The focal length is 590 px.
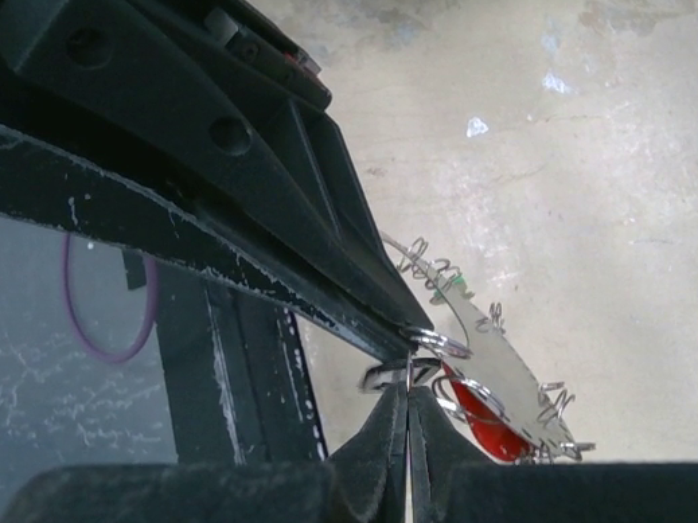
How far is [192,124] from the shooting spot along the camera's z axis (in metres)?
0.128

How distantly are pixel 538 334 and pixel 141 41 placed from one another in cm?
35.2

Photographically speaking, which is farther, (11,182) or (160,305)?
(160,305)

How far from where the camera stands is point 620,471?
3.2 centimetres

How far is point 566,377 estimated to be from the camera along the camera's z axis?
0.393 metres

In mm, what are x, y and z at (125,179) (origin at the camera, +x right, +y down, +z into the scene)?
(-48, -18, 133)

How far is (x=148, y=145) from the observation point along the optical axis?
138mm

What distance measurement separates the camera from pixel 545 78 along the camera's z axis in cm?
44.8

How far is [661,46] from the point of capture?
1.399ft

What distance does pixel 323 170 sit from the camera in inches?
7.39

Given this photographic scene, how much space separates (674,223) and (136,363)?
0.424m

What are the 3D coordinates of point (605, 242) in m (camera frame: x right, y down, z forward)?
(0.187, -0.014, 0.406)

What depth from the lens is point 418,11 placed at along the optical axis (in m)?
0.493

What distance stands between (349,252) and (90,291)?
1.359 feet

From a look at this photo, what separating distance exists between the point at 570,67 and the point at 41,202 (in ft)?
1.374

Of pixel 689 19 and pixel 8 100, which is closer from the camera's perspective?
pixel 8 100

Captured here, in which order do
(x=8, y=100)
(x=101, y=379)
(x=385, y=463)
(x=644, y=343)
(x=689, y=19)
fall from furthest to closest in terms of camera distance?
(x=101, y=379)
(x=689, y=19)
(x=644, y=343)
(x=8, y=100)
(x=385, y=463)
